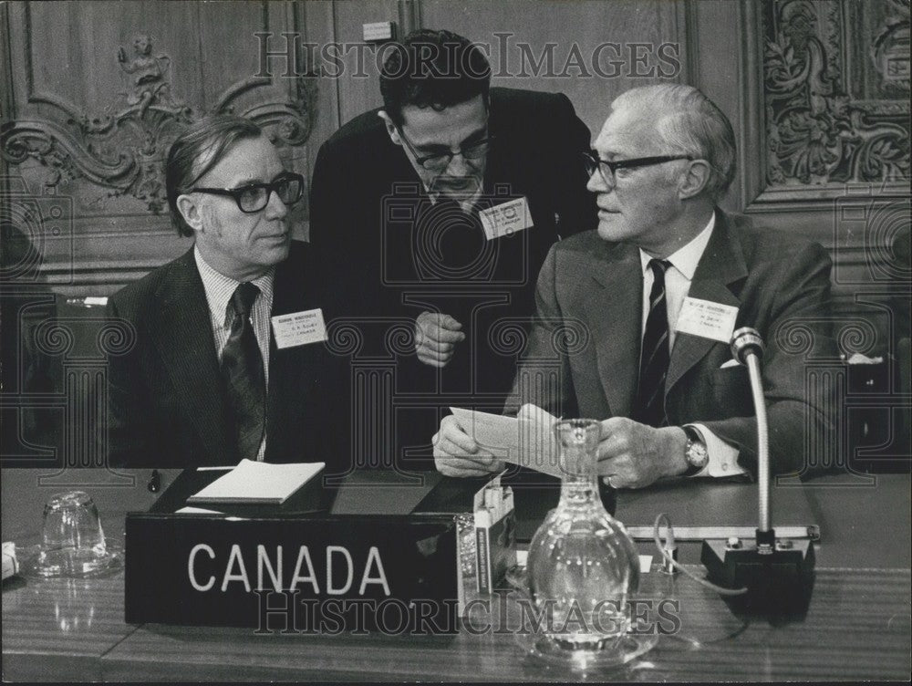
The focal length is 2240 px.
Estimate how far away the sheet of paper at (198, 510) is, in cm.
269.0
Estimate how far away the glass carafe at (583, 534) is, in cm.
253.5
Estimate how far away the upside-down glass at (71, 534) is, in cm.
280.1
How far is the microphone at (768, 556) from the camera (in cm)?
259.5
